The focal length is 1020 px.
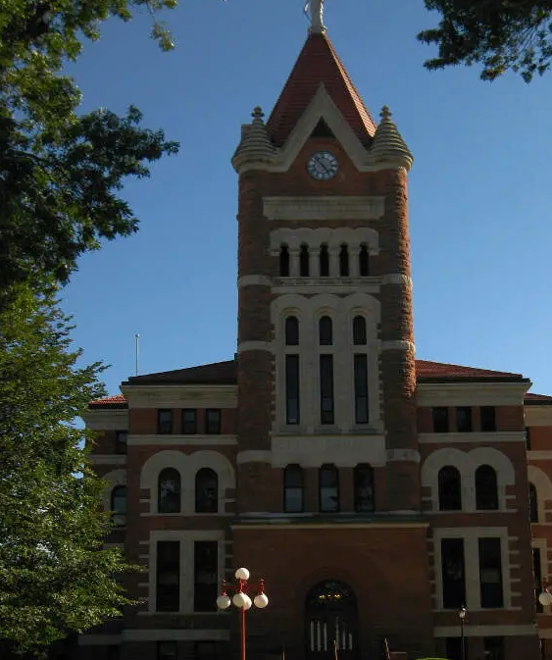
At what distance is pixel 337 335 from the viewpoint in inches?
1703

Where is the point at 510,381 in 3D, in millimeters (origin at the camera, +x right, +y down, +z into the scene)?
(10133, 2244, 43520)

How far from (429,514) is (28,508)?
22.7 m

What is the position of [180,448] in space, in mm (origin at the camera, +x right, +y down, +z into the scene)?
(-4042, 5054, 43304)

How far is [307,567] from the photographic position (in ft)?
131

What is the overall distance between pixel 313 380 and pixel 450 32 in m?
25.6

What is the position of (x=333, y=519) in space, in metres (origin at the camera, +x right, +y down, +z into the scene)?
(2.31, 7.56, 40.31)

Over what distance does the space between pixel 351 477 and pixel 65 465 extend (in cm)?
1837

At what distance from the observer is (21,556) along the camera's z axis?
23.9 metres

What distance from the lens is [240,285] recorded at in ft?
144

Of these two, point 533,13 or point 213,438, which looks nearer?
point 533,13

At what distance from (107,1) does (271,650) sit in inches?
1070

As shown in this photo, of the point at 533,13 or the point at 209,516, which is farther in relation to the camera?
the point at 209,516

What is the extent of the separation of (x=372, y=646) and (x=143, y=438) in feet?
42.3

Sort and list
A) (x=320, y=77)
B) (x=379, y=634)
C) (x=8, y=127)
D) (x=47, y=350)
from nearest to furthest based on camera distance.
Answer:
(x=8, y=127)
(x=47, y=350)
(x=379, y=634)
(x=320, y=77)

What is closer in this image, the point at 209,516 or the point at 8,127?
the point at 8,127

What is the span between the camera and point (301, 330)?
43.3 metres

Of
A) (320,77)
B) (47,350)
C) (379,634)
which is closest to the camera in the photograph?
(47,350)

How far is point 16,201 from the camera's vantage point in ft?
50.7

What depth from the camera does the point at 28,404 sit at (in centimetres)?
2441

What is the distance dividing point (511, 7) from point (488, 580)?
29.4 m

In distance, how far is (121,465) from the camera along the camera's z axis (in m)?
46.3

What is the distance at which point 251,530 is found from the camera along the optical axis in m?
40.3
